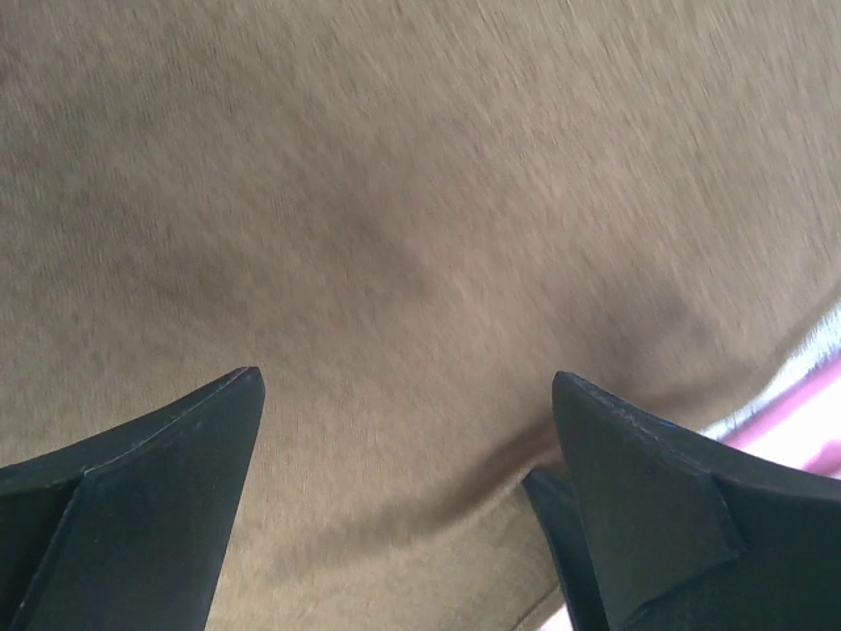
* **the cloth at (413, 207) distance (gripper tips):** 2.4 inches
